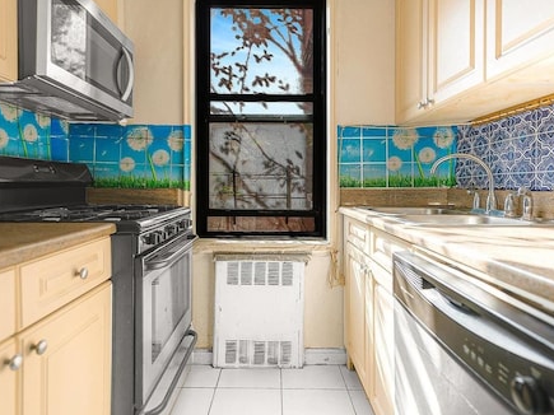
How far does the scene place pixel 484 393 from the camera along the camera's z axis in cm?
79

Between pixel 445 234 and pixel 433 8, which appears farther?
pixel 433 8

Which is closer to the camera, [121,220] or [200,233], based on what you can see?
[121,220]

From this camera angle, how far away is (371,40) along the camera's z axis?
8.22 ft

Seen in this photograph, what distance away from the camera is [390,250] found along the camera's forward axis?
1573mm

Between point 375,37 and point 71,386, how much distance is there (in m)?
2.34

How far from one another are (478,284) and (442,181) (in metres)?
1.81

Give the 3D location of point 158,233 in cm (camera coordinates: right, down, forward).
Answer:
(-48, 10, 167)

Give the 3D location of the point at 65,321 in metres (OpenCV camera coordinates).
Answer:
(-0.58, 0.31, 1.14)

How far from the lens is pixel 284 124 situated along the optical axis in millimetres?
2695

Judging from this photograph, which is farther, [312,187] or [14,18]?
[312,187]

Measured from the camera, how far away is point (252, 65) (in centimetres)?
268

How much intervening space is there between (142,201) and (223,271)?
2.15 ft

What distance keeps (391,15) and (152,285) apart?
2084 millimetres

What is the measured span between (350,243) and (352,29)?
1289 mm

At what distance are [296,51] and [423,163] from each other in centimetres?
108

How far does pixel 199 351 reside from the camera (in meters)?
2.53

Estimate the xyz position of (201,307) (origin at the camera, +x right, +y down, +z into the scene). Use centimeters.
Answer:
(-46, 60, 254)

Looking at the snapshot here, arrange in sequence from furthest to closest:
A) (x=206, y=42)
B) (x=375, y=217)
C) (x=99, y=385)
(x=206, y=42) > (x=375, y=217) > (x=99, y=385)

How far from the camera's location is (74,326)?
120 cm

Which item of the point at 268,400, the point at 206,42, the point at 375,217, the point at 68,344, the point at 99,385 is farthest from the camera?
the point at 206,42

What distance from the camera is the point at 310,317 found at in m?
2.58

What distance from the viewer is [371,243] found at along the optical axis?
1.87 m
